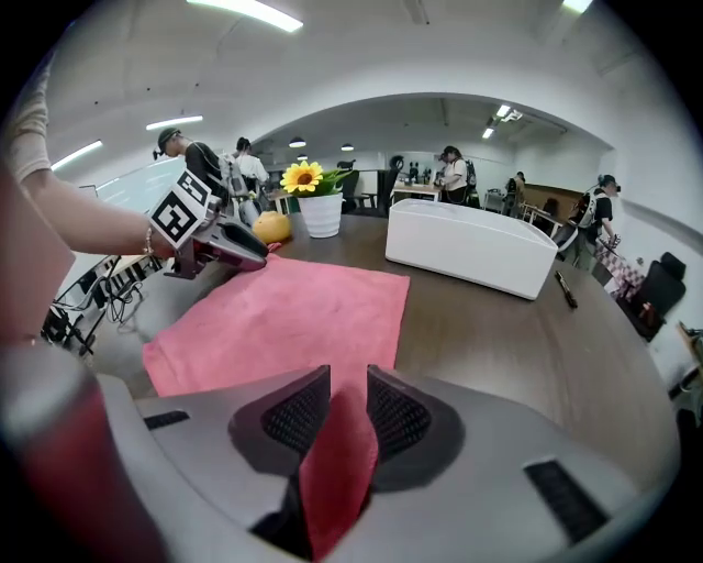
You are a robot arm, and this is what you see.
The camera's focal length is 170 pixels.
(1) So how far is point column 478, row 384 from point column 281, row 234 (cm)?
Solution: About 44.1 cm.
(2) Of the two, point column 478, row 384 and point column 233, row 276, which is closest to the camera?
Solution: Point column 478, row 384 sits closer.
(3) Is point column 280, row 136 nearer to the point the photo was taken from than point column 292, row 224?
Solution: nope
(4) Point column 292, row 224 is how far from point column 379, row 209 (cm)?
Solution: roughly 173.7 cm
(5) Could you work out the distance between point column 233, row 276 and point column 226, row 224 (cm)?
Solution: It's about 9.2 cm.
(6) Which has the lower depth value, point column 379, row 209 or point column 226, row 224?
Solution: Point column 226, row 224 is nearer.
